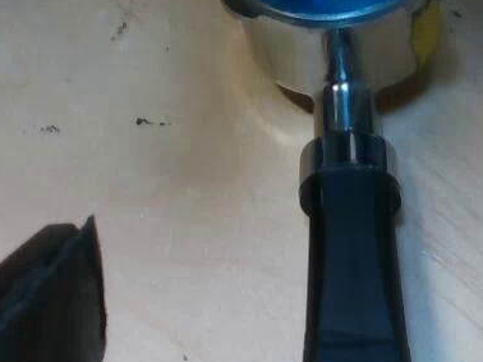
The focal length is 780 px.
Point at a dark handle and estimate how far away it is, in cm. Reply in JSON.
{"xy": [357, 329], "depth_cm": 16.9}
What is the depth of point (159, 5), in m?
0.26
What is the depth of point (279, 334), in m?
0.19
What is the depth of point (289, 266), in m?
0.20
